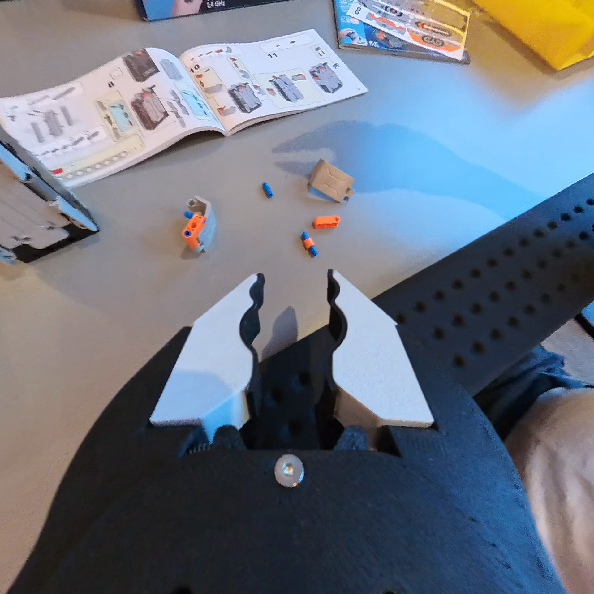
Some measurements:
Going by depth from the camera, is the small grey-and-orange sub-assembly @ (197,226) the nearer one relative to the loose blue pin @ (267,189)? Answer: yes
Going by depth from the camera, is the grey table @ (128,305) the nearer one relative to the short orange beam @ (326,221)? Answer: yes
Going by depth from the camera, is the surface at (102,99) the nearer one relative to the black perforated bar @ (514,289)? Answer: no
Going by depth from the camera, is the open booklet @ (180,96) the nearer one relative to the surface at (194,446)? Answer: no
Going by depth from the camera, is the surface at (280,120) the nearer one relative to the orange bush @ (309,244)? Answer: no
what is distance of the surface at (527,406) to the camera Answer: 298 mm
